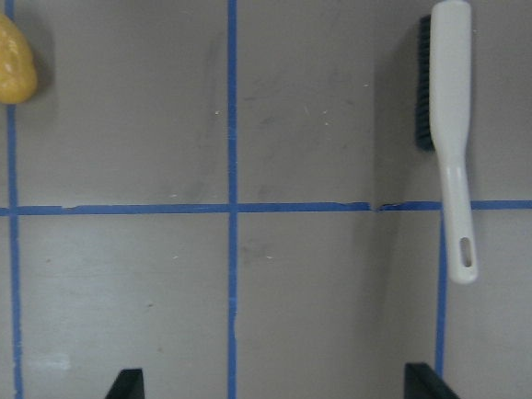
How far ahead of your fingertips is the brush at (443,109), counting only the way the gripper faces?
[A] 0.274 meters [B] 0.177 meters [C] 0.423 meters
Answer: A
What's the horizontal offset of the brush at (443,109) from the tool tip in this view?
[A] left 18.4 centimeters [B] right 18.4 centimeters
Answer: B
